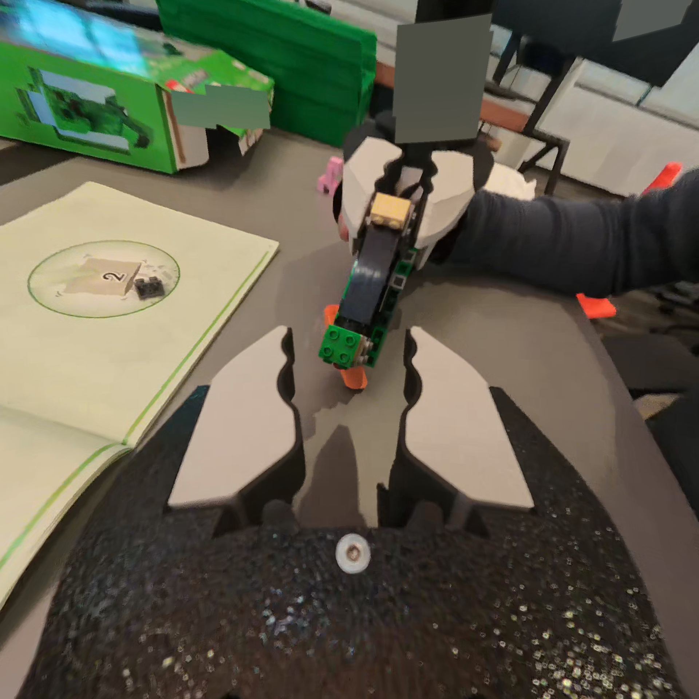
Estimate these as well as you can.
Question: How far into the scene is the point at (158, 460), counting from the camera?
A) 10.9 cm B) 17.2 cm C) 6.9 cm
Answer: C) 6.9 cm

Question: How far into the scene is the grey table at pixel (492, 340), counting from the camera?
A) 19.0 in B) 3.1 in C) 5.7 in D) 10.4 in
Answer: D) 10.4 in

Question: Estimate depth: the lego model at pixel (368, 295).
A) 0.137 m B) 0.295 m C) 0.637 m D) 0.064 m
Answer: A) 0.137 m

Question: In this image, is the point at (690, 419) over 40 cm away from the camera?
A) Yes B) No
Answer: B) No

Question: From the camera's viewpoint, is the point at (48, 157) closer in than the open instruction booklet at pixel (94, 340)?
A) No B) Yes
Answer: A) No

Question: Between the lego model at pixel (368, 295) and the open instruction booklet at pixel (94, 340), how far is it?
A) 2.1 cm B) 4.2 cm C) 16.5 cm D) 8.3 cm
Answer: C) 16.5 cm

